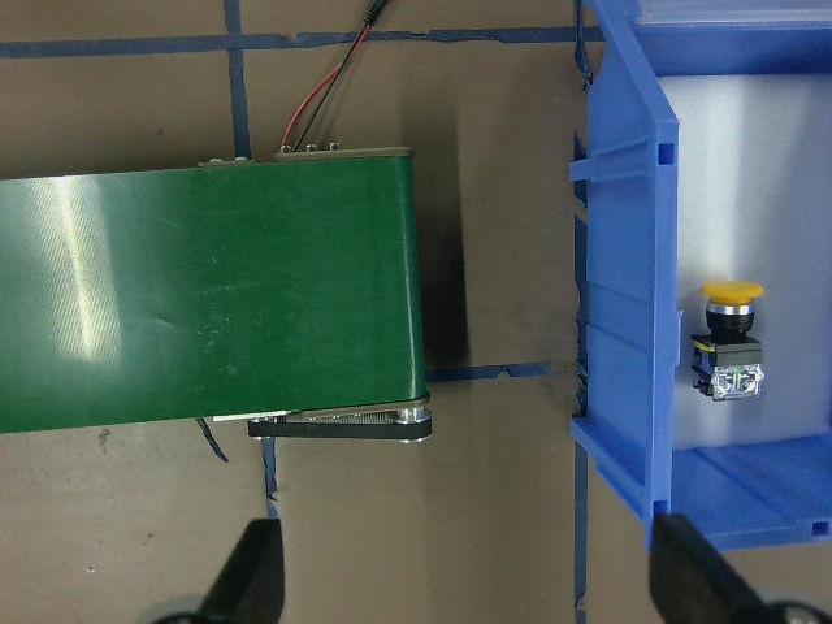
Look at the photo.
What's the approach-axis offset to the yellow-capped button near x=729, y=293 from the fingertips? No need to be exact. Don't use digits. Twenty-five centimetres.
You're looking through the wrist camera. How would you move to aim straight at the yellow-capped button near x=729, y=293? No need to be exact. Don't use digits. Right twenty centimetres and up four centimetres.
